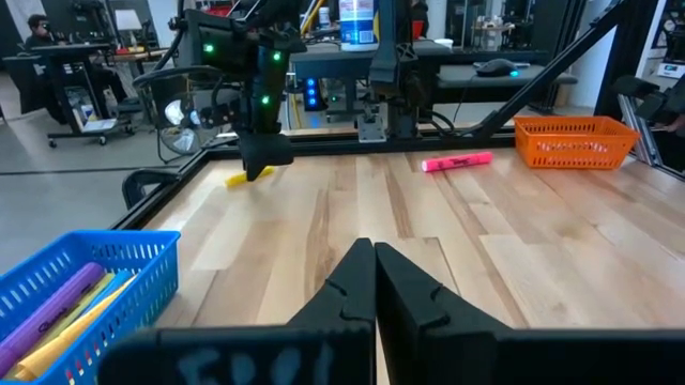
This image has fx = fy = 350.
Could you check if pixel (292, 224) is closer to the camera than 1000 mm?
Yes.
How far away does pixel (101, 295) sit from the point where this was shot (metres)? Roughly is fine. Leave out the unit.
0.30
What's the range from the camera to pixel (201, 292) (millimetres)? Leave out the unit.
321
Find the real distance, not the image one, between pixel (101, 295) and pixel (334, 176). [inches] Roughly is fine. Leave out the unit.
13
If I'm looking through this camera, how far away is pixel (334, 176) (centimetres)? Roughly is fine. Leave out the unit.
55
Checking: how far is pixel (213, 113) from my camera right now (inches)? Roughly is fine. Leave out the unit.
17
